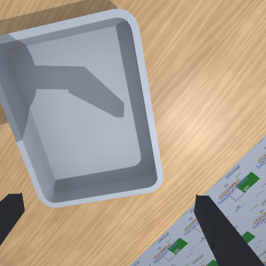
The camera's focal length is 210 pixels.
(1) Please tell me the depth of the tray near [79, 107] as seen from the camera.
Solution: 22.4 centimetres
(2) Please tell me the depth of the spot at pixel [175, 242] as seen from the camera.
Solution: 123.6 centimetres
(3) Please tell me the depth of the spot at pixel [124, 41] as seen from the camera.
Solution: 20.4 centimetres
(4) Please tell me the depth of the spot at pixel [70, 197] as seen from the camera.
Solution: 22.5 centimetres
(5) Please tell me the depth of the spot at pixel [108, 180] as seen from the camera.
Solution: 24.4 centimetres
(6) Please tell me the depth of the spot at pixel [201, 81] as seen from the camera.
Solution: 22.1 centimetres
